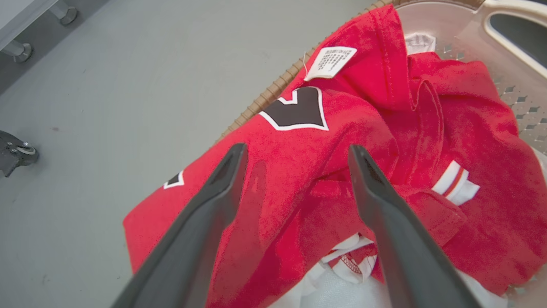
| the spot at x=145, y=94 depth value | 40.6cm |
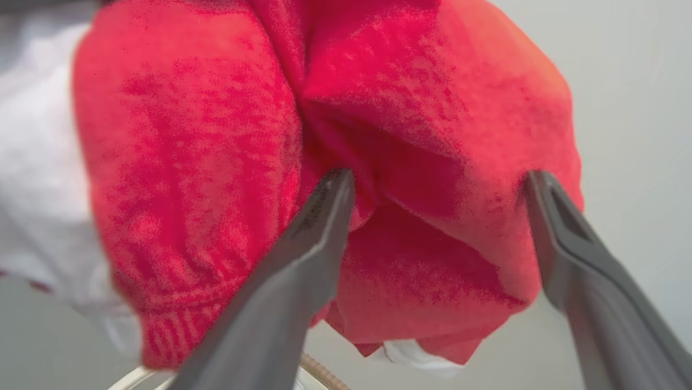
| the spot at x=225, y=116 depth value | 9.2cm |
